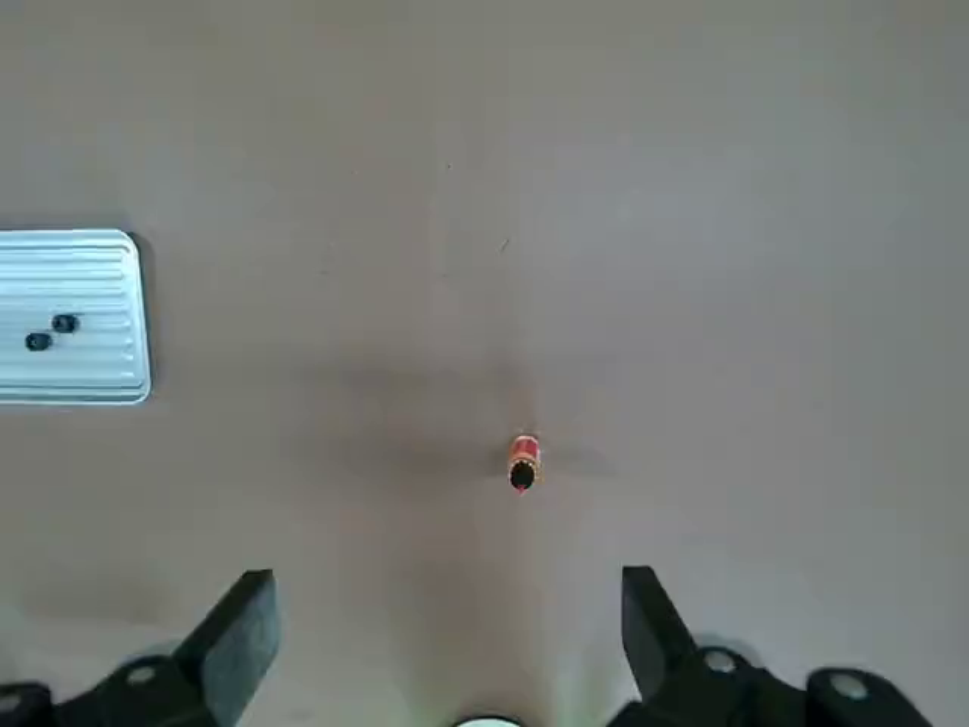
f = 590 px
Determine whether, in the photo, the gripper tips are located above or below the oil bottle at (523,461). Below
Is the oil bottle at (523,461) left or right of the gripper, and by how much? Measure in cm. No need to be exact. Right by 4 cm
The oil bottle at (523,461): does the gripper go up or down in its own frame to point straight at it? Down
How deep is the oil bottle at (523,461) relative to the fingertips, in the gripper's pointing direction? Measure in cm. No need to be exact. About 41 cm
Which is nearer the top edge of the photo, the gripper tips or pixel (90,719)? The gripper tips
